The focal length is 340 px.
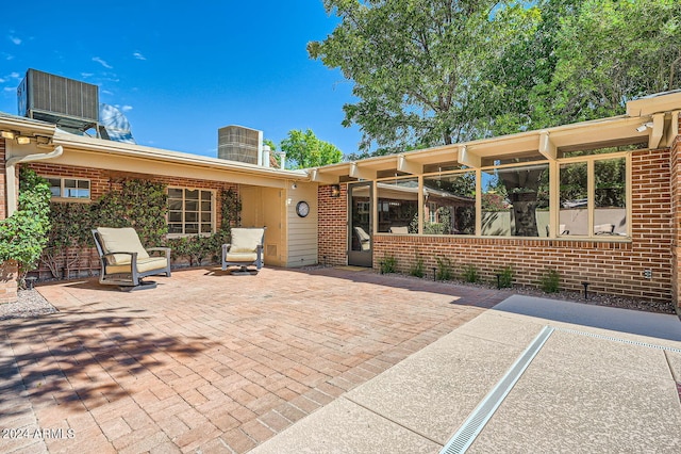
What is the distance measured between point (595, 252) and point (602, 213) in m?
0.63

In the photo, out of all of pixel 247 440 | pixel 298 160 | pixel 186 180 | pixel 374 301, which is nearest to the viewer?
pixel 247 440

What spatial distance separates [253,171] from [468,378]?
6501 mm

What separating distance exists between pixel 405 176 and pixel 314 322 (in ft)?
16.0

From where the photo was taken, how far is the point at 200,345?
127 inches

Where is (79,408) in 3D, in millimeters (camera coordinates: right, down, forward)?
(-1652, 1148, 2137)

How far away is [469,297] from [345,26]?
11832 mm

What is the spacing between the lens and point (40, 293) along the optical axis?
536cm

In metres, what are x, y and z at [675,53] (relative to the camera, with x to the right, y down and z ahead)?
(9.05, -4.68, 9.13)

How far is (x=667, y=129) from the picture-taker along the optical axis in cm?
459

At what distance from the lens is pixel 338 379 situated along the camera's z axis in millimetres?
2541

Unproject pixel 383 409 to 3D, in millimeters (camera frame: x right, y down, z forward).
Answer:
(270, 1144, 2117)

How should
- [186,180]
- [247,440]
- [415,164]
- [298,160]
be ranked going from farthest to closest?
[298,160] > [186,180] > [415,164] > [247,440]

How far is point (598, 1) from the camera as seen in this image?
9680mm

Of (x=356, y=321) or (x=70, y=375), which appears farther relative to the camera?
(x=356, y=321)

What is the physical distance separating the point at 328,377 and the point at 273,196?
7.10 m

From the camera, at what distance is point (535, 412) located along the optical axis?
6.85ft

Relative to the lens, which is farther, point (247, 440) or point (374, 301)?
point (374, 301)

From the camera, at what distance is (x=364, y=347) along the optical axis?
3.19m

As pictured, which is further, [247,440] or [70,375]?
[70,375]

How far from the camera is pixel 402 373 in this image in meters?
2.62

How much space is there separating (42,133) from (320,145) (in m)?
36.1

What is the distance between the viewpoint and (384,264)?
7844mm
